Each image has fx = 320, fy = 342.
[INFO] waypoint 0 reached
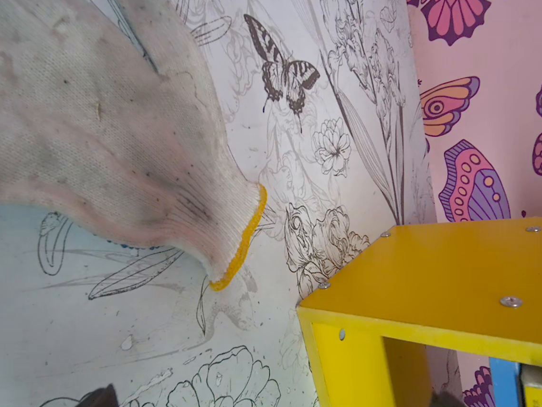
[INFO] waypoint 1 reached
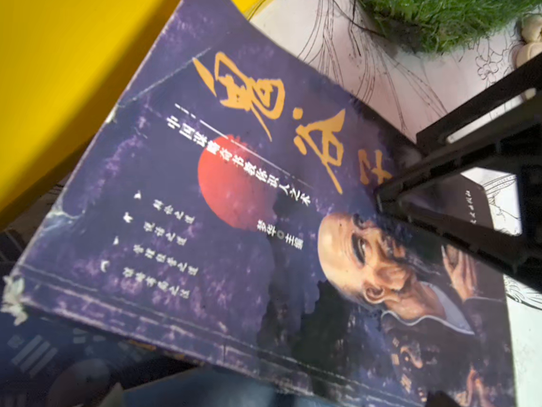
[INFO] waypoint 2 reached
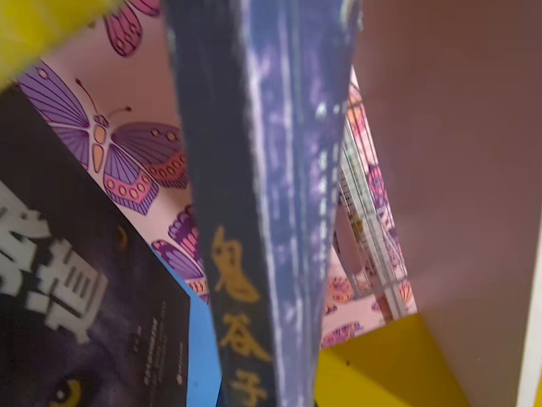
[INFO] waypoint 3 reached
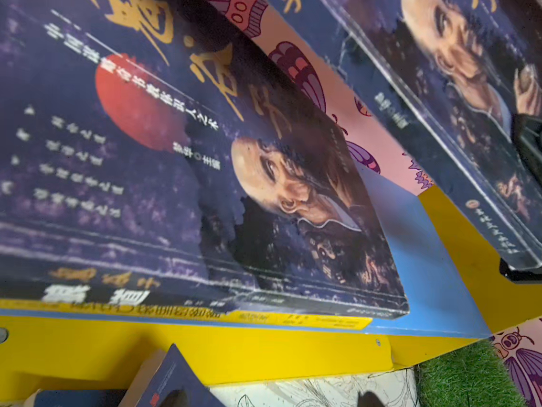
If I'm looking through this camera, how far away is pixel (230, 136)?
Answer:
6in
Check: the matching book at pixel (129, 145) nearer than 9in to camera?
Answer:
Yep
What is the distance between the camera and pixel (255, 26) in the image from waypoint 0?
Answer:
10in
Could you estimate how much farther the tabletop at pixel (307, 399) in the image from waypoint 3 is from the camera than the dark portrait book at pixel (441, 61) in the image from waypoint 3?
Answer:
8in
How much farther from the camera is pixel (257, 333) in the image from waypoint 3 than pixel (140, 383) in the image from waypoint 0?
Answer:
6in
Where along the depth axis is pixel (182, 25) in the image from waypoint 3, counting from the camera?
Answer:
6in
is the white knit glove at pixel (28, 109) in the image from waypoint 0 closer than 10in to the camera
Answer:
Yep
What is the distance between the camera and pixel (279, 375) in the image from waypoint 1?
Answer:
4in
